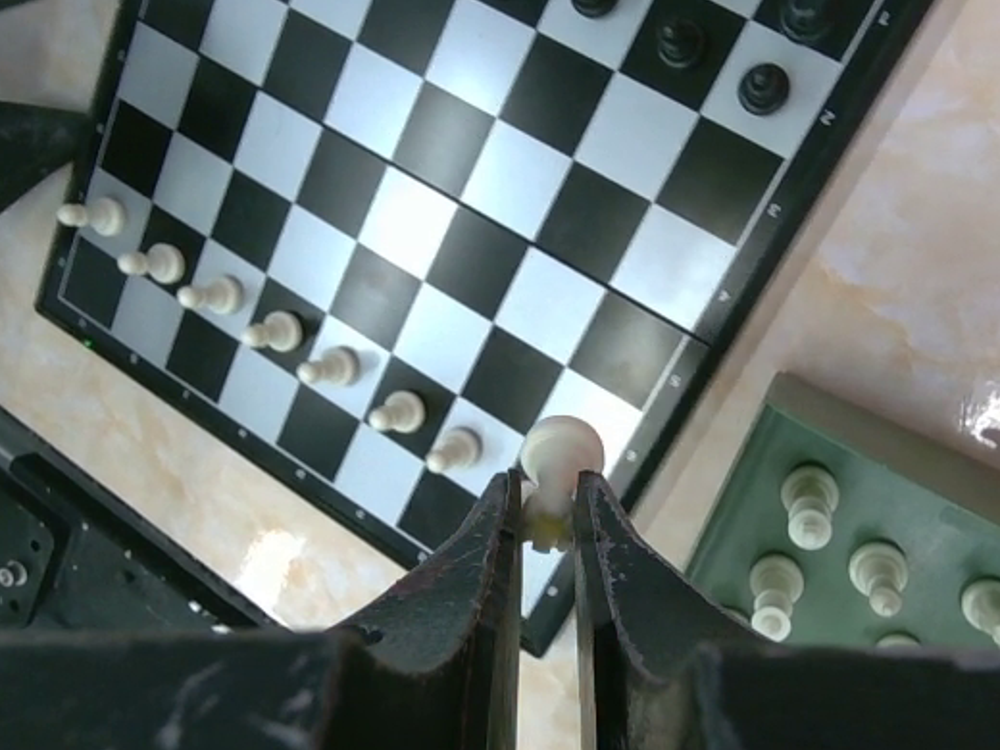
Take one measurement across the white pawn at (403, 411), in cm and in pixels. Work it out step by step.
True size ≈ 2.0 cm
Edges: (380, 432), (419, 398)
Size in pixels = √((419 − 380)² + (432 − 398)²) = 52 px
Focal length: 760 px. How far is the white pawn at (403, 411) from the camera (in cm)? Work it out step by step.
Depth = focal length × true size / size in pixels = 760 × 2.0 / 52 = 29.2 cm
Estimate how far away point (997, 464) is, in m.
0.25
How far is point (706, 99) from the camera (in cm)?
24.4
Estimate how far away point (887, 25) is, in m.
0.23
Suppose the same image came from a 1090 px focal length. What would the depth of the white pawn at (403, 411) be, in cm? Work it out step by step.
Depth = focal length × true size / size in pixels = 1090 × 2.0 / 52 = 41.9 cm
